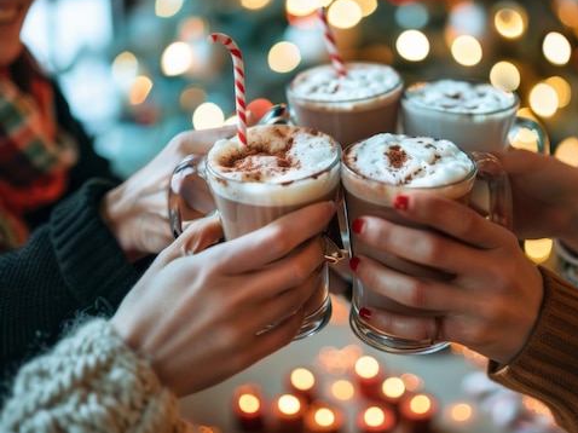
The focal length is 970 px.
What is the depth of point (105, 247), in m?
0.682
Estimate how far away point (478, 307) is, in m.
0.562
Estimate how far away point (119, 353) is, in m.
0.522
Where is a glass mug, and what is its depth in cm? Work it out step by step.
Location: (377, 196)
Edges: (370, 344), (431, 138)
Apparent size = sqrt((431 - 370)**2 + (344 - 138)**2) = 215 px
True size ~ 13.2 cm
Depth = focal length * true size / apparent size = 970 * 13.2 / 215 = 59.6 cm
